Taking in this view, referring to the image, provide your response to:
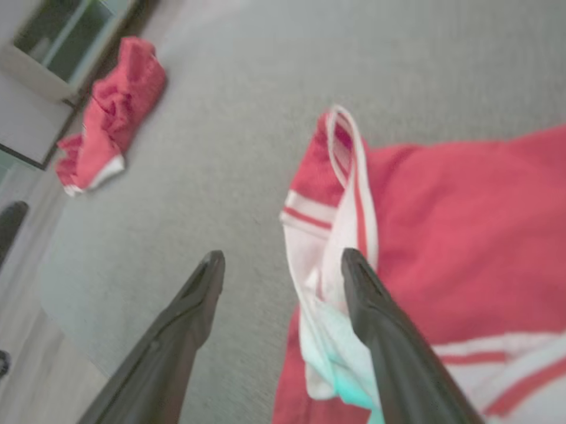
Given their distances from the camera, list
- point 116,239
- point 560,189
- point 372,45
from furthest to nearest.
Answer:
point 116,239, point 372,45, point 560,189

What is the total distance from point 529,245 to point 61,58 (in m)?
2.36

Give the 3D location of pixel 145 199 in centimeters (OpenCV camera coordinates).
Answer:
(-15.0, -1.4, 31.6)

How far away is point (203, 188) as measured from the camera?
0.26m

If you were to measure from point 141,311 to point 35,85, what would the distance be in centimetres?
217.6

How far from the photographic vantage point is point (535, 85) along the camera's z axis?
0.14 metres

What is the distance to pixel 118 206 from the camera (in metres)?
0.35

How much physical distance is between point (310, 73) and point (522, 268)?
8.02 inches

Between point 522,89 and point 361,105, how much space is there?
0.09 meters

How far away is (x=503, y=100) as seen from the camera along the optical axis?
14.9cm

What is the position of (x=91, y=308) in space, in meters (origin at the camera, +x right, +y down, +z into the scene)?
(-0.216, 0.109, 0.314)

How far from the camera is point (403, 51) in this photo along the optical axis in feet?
0.66

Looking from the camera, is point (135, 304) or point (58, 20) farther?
point (58, 20)

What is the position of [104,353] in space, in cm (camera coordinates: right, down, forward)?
(-18.0, 14.1, 27.5)

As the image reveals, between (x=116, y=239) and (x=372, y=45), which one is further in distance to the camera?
(x=116, y=239)

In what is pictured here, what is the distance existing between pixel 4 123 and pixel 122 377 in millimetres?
2371

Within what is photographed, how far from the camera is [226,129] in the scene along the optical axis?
0.28 m

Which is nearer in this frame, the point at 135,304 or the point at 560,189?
the point at 560,189

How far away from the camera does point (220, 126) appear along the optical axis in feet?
0.94

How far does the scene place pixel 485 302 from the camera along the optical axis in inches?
4.14

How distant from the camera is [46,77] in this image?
1.66 m

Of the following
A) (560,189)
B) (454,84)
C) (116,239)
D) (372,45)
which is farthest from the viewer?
(116,239)

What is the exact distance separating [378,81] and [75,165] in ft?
1.39
